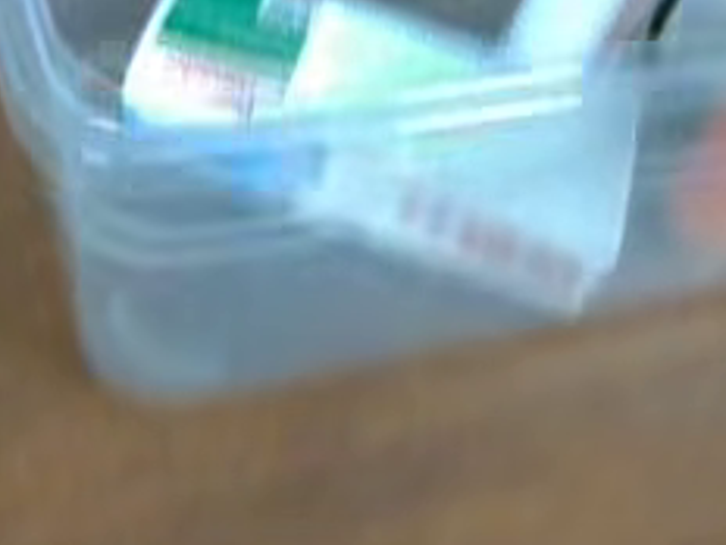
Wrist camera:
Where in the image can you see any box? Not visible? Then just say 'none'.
251,57

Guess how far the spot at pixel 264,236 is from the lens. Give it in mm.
177 millimeters.

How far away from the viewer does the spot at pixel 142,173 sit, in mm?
150 millimeters.

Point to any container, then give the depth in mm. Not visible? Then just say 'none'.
220,308, 197 millimeters

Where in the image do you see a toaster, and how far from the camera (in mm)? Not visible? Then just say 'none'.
none

